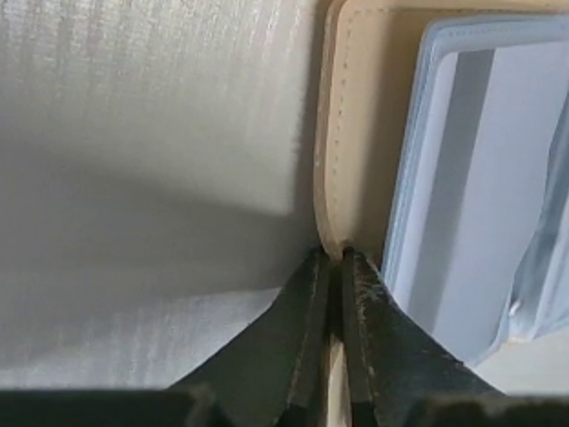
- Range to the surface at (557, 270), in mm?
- I'd estimate 188 millimeters.
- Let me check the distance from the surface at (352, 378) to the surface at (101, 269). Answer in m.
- Roughly 0.053 meters.
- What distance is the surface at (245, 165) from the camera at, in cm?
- It's about 12.8 centimeters away.
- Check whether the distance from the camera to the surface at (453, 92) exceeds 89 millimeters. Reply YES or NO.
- YES
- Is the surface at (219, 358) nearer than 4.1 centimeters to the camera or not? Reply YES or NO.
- NO
